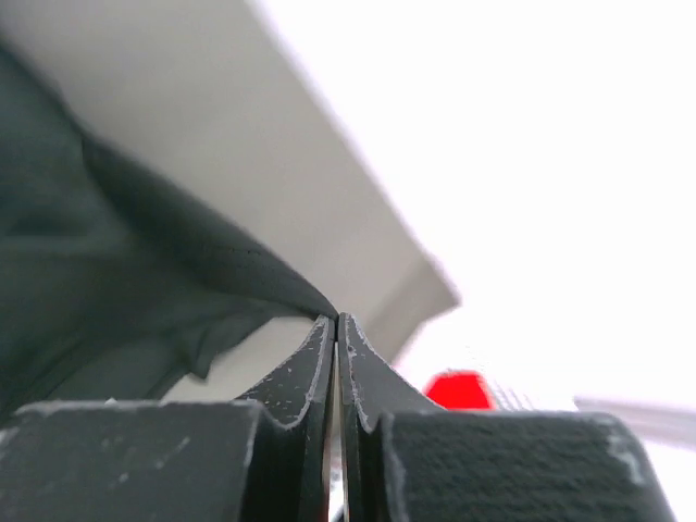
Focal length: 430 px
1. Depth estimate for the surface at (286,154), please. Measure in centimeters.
45.4 cm or so.
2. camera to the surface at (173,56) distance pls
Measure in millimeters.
Approximately 397 mm.
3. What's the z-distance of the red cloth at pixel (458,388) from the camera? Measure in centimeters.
Somewhere near 52.2 cm.
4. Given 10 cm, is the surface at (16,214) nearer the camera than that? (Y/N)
N.
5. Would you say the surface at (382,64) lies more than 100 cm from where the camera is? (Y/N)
N.
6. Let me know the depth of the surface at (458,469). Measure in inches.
Depth: 1.2 in.
